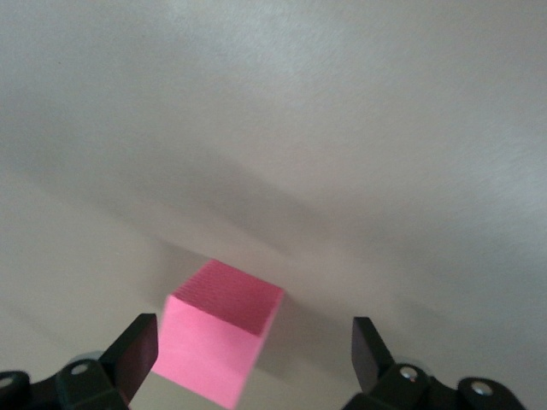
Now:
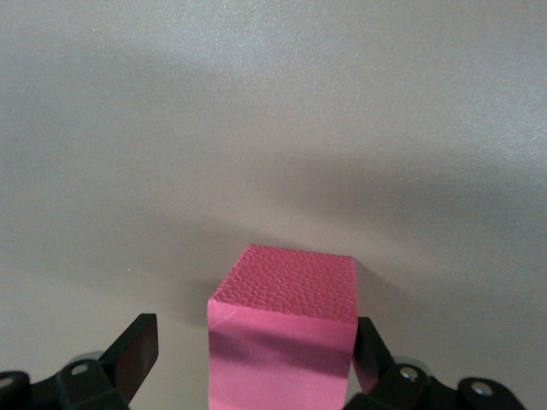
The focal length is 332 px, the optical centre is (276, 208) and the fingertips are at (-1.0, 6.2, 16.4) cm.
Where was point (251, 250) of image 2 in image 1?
[212, 264]
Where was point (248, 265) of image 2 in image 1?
[205, 275]
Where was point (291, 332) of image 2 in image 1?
[220, 333]
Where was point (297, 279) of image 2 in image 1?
[235, 295]
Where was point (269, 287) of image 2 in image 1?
[215, 296]
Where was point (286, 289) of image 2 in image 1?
[226, 300]
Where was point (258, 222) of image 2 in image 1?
[222, 244]
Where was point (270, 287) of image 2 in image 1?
[215, 296]
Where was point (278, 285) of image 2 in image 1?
[221, 296]
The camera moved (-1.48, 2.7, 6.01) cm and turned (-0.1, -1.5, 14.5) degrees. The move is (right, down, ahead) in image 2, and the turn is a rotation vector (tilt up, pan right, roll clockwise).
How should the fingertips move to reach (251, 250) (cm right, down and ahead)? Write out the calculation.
Match in image 1: (212, 264)
Lens distortion: small
Without the rotation = (212, 264) rotated by (0.1, 1.5, -14.5) degrees = (237, 276)
Parallax in y = 276 - 250 = 26 px
Pixels from centre = 276 - 208 = 68 px
Depth = (focal length * move down - pixels from centre * move ahead) / parallax = (332 * 2.7 - 68 * 6.01) / 26 = (896.4 - 408.68) / 26 = 487.72 / 26 = 18.8 cm
Right of the camera = (x - centre x) * depth / focal length = (251 - 276) * 18.8 / 332 = -1.4 cm
Down from the camera = (y - centre y) * depth / focal length = (250 - 208) * 18.8 / 332 = 2.4 cm
Offset = (right, down, depth) - fingertips = (-1.4, 2.4, 18.8) - (-1.0, 6.2, 16.4) = (-0.4, -3.8, 2.4) cm
Between the fingers? no
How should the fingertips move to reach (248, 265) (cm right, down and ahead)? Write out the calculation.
Match in image 1: (205, 275)
Lens distortion: small
Without the rotation = (205, 275) rotated by (0.1, 1.5, -14.5) degrees = (233, 289)
Parallax in y = 289 - 265 = 24 px
Pixels from centre = 289 - 208 = 81 px
Depth = (focal length * move down - pixels from centre * move ahead) / parallax = (332 * 2.7 - 81 * 6.01) / 24 = (896.4 - 486.81) / 24 = 409.59 / 24 = 17.1 cm
Right of the camera = (x - centre x) * depth / focal length = (248 - 276) * 17.1 / 332 = -1.4 cm
Down from the camera = (y - centre y) * depth / focal length = (265 - 208) * 17.1 / 332 = 2.9 cm
Offset = (right, down, depth) - fingertips = (-1.4, 2.9, 17.1) - (-1.0, 6.2, 16.4) = (-0.4, -3.3, 0.7) cm
Between the fingers? no
